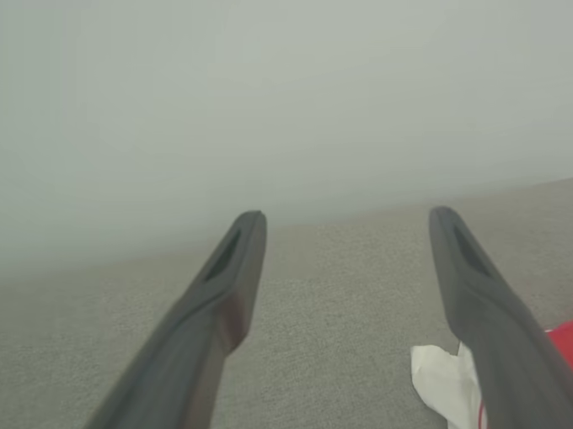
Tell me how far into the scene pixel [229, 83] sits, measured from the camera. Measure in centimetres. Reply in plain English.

Seen from the camera, pixel [229, 83] lies at a depth of 54.1 centimetres.

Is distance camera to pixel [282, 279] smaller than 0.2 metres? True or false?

False

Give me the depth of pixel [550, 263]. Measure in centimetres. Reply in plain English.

In this image, the depth of pixel [550, 263] is roughly 36.5 centimetres.

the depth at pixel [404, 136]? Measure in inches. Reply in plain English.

Seen from the camera, pixel [404, 136] lies at a depth of 24.5 inches.

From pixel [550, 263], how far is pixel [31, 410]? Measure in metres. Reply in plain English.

The direct distance between pixel [550, 263] and pixel [31, 410] works out to 0.435 metres.

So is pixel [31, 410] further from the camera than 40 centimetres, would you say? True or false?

False

